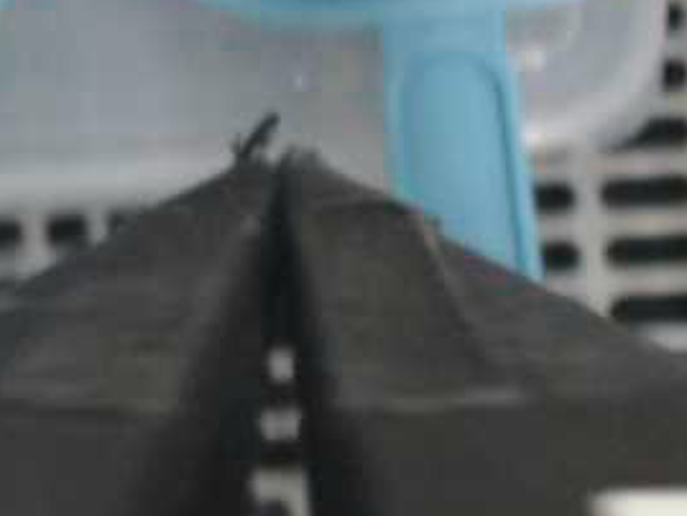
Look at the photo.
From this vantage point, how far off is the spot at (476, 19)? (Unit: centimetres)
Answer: about 32.2 cm
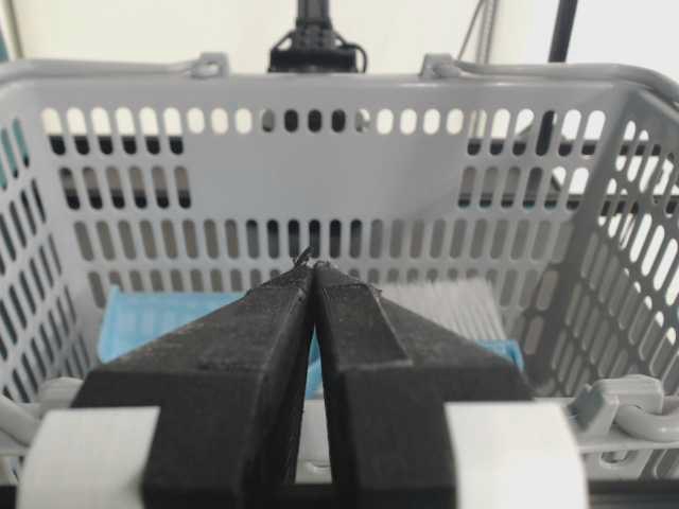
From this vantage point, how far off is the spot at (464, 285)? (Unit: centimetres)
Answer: about 55.6 cm
